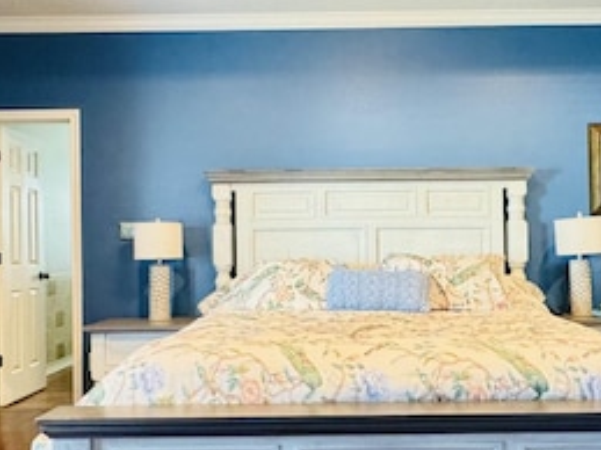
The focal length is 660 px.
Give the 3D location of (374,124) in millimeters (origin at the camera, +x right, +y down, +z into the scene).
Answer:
(505, -662, 4364)

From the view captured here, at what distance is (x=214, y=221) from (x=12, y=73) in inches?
66.2

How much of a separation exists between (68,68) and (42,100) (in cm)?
27

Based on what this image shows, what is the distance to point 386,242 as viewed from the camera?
4196 mm

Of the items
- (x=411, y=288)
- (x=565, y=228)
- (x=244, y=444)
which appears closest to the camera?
(x=244, y=444)

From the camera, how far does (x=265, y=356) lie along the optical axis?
6.98 feet

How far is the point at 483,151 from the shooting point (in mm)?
4316

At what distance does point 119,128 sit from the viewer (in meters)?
4.50

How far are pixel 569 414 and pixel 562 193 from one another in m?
2.73

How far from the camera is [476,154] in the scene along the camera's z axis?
14.2 ft

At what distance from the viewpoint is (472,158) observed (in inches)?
170

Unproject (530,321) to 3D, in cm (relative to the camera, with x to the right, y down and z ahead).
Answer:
(104, 44, 290)

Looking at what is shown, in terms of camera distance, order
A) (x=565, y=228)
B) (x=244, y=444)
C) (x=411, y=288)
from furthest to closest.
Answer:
1. (x=565, y=228)
2. (x=411, y=288)
3. (x=244, y=444)

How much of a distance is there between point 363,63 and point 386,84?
0.21m

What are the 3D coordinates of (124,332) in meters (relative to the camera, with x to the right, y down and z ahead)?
(-1.01, 0.63, 3.93)

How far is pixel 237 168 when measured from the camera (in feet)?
14.5

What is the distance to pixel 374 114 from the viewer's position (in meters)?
4.37

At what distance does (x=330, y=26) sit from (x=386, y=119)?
27.8 inches

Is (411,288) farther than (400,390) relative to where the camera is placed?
Yes

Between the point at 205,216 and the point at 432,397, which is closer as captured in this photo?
the point at 432,397

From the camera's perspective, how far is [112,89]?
177 inches

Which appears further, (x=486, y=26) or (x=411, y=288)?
(x=486, y=26)

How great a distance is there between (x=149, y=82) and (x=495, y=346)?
10.3 ft
